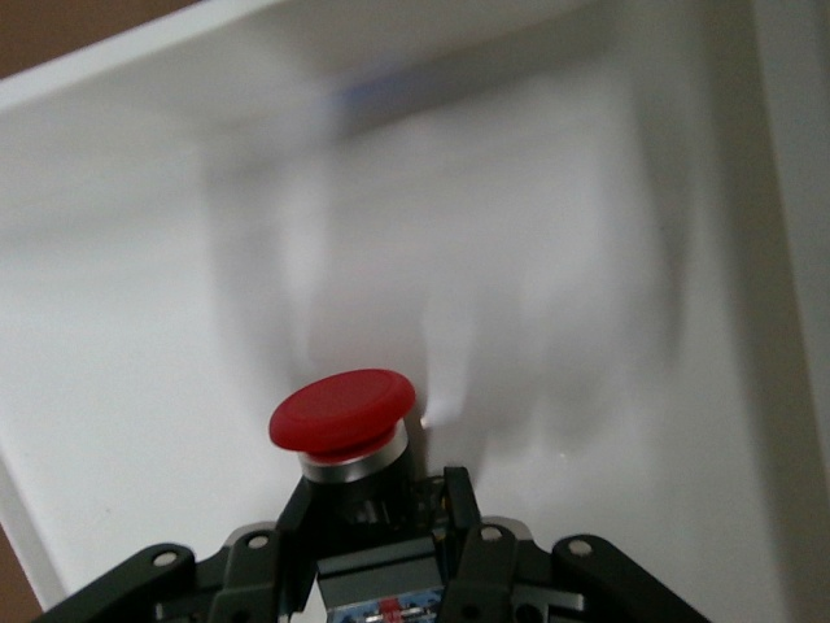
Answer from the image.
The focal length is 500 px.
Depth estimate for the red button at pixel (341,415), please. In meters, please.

roughly 0.129 meters

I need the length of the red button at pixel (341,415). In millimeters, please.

roughly 39 millimeters

